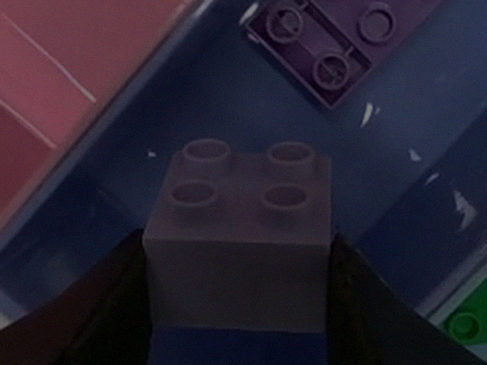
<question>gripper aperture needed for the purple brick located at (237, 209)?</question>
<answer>3.1 cm.</answer>
